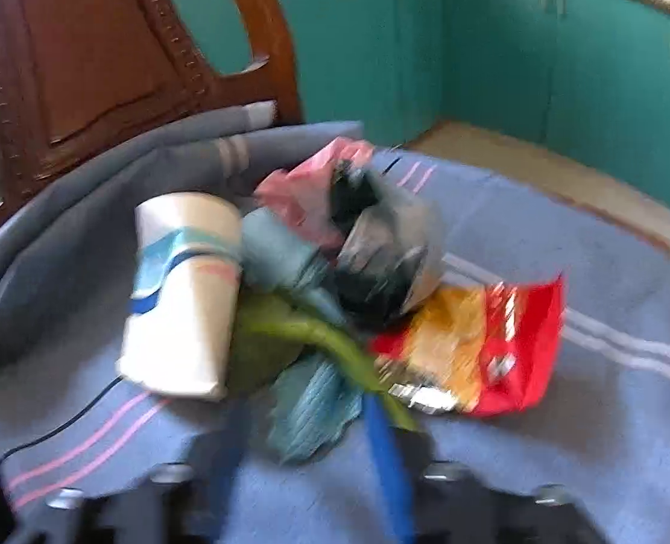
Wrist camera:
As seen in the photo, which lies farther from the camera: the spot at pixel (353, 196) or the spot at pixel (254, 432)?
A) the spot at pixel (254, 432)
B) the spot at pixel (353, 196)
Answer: B
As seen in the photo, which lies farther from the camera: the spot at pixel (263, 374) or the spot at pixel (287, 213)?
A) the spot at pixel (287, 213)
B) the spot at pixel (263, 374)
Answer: A
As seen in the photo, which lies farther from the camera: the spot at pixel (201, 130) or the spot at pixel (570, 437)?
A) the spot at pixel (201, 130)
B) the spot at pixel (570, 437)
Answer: A
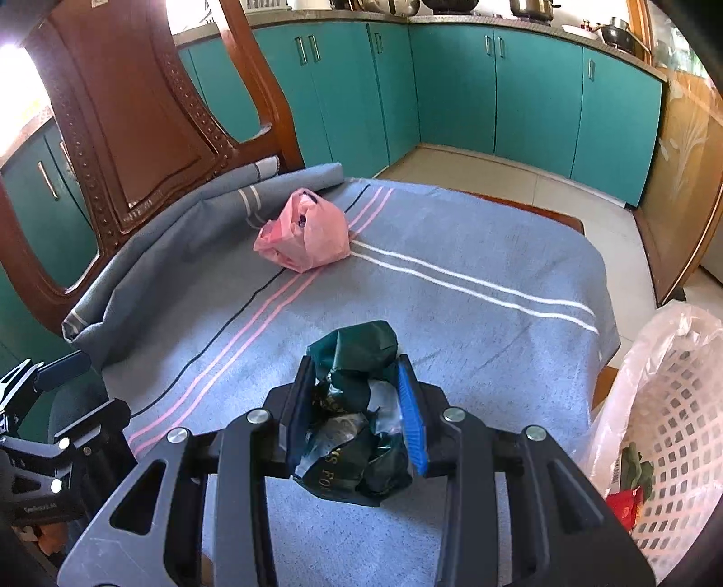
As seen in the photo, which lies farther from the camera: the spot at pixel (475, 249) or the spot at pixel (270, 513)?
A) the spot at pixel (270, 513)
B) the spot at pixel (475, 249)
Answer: B
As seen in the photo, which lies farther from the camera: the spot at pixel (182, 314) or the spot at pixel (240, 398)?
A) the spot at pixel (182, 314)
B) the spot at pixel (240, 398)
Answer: A
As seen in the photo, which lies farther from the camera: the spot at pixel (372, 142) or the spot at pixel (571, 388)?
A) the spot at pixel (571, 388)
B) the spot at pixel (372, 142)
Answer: B
